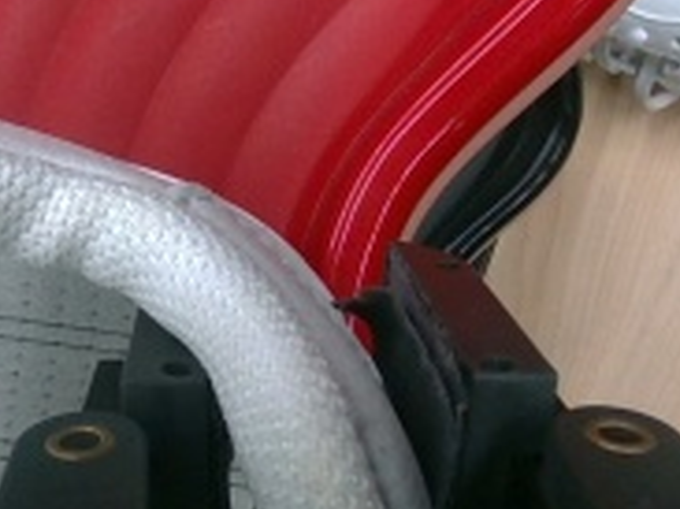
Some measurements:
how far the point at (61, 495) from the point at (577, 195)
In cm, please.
About 42.2 centimetres
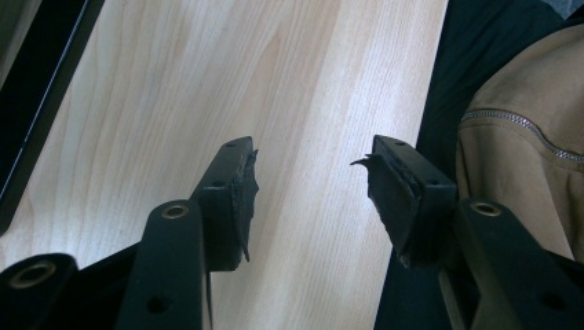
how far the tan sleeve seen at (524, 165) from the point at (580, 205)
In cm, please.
About 5.2 centimetres
